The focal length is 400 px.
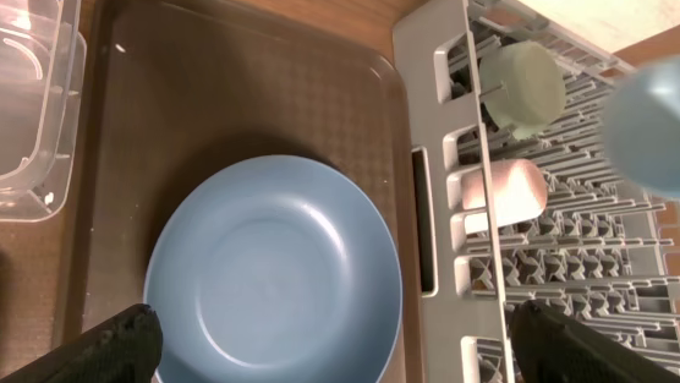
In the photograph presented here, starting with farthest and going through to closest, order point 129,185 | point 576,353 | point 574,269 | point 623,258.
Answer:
1. point 623,258
2. point 574,269
3. point 129,185
4. point 576,353

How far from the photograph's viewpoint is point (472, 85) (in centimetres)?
37.4

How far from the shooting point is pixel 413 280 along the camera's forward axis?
0.401 metres

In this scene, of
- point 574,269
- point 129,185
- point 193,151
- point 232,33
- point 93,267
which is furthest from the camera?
point 574,269

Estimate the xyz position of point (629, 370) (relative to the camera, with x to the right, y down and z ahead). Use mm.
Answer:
(45, 28, 63)

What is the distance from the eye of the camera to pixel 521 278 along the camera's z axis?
499 mm

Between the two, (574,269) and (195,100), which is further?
(574,269)

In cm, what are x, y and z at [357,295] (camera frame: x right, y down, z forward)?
(1.5, 9.2, 35.4)

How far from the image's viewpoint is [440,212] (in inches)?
15.40

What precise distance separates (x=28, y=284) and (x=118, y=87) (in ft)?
0.479

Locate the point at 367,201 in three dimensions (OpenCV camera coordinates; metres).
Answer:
(0.023, 0.008, 0.336)

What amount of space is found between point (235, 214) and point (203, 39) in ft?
0.504

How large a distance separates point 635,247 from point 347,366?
23.03 inches

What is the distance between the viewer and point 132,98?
0.293 metres

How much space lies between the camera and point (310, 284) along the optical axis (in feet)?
1.135

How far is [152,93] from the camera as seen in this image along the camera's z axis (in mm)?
302

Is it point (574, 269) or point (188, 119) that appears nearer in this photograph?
point (188, 119)

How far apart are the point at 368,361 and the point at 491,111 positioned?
1.010 feet

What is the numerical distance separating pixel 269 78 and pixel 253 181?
112mm

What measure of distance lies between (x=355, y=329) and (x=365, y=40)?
12.10 inches

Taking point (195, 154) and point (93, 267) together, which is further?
point (195, 154)

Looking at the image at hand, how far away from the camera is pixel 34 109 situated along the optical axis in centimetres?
25.5

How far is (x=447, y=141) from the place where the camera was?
1.298ft
